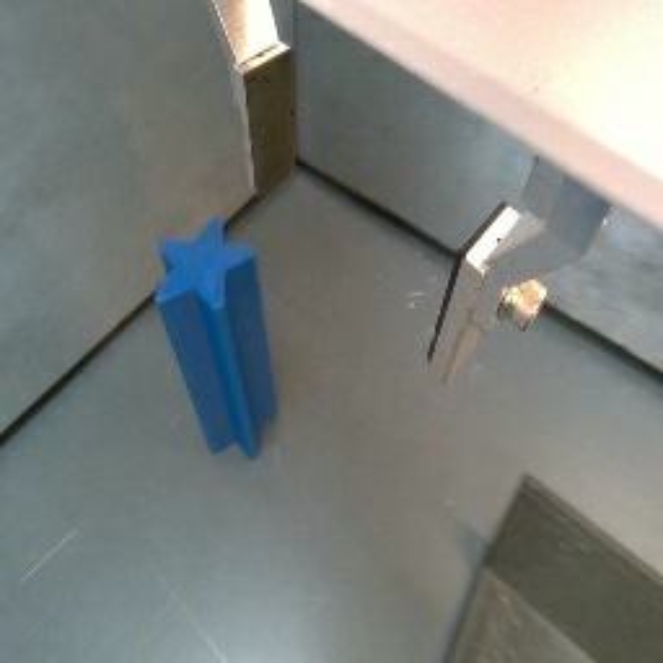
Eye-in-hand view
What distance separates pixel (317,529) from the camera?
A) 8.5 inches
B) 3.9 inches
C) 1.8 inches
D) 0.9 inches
A
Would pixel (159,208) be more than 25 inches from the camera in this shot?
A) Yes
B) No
B
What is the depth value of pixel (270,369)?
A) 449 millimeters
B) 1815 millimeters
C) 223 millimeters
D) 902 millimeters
C
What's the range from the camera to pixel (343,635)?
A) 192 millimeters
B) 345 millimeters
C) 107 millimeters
A
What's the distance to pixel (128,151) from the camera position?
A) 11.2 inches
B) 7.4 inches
A
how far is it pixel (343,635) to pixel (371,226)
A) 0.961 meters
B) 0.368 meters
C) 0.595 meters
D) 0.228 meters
D
